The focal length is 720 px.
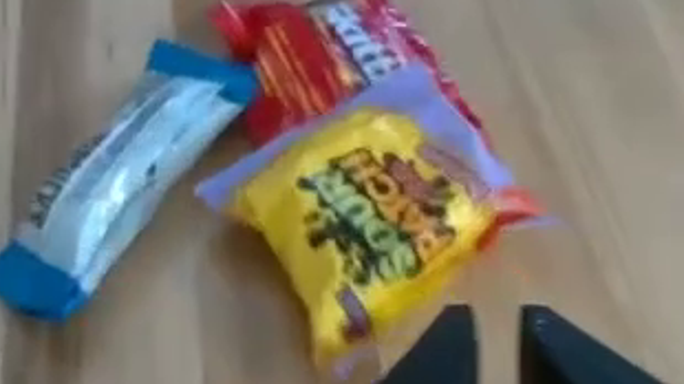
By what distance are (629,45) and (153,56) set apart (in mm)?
171

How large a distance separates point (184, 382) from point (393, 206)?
0.067 meters

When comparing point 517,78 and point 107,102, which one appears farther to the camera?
point 517,78

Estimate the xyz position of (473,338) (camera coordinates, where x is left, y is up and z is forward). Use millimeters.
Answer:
(-17, -19, 90)

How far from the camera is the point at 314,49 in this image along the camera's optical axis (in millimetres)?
223

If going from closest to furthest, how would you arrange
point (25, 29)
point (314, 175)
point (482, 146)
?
point (314, 175) → point (482, 146) → point (25, 29)

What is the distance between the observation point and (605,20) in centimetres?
27.0

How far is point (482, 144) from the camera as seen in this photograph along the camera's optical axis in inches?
8.03

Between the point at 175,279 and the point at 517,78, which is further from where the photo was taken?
the point at 517,78

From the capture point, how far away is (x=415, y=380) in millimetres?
77

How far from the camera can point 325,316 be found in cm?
17.2

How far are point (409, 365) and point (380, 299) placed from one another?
0.307ft

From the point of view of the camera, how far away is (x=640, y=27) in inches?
10.64

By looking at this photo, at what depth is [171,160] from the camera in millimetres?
194

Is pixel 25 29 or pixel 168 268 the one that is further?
pixel 25 29

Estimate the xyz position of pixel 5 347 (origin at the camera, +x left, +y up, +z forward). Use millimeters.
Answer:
(78, -37, 178)

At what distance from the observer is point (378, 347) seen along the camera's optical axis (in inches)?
7.40

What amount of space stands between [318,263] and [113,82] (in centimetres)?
9.4

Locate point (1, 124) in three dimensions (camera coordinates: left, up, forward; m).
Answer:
(0.093, 0.018, 0.211)

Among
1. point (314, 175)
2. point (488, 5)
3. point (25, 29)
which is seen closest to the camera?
point (314, 175)

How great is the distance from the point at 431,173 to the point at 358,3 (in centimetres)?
8.2

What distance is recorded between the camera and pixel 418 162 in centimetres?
19.4

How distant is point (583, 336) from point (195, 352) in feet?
0.383
